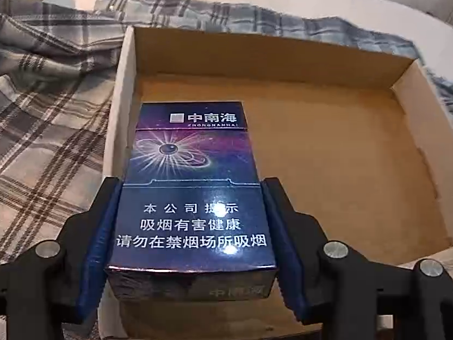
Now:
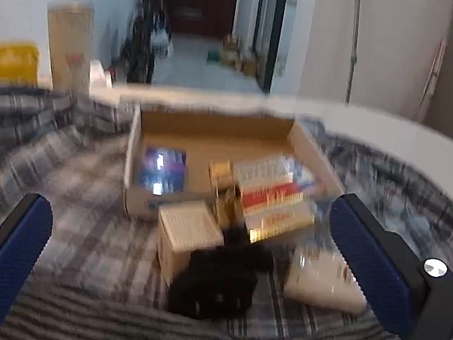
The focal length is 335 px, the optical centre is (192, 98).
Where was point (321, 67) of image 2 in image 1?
out of view
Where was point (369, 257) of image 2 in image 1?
on the gripper
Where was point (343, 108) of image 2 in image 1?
[430, 23]
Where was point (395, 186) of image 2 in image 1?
out of view
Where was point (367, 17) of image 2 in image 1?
out of view
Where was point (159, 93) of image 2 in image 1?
out of view
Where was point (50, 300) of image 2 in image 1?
out of view
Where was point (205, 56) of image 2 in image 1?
out of view
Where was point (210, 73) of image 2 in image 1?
out of view
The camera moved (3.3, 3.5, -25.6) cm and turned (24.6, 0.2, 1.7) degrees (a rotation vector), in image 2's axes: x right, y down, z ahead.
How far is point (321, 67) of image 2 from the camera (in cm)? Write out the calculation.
In image 1: out of view, so can't triangulate
Depth ≈ 166.5 cm
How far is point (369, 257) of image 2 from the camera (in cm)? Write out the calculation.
In image 1: it moves with the camera, so can't triangulate
Depth ≈ 7.7 cm
